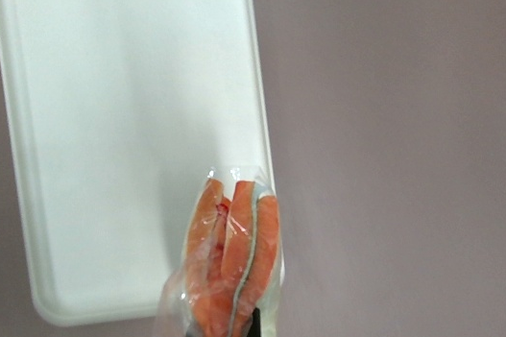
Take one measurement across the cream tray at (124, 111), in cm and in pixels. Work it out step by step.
True span ≈ 26.6 cm
Edge pixels: (13, 149), (266, 119)
Apparent span = √((266 - 13)² + (149 - 119)²) = 255 px
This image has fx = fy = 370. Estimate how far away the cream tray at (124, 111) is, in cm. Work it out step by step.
Distance = focal length · true span / apparent span = 370 · 26.6 / 255 = 38.6 cm
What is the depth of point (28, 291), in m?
0.387
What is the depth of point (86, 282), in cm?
38.8
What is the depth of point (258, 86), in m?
0.388
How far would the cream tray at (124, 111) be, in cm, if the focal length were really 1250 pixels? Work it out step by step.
Distance = focal length · true span / apparent span = 1250 · 26.6 / 255 = 130.4 cm
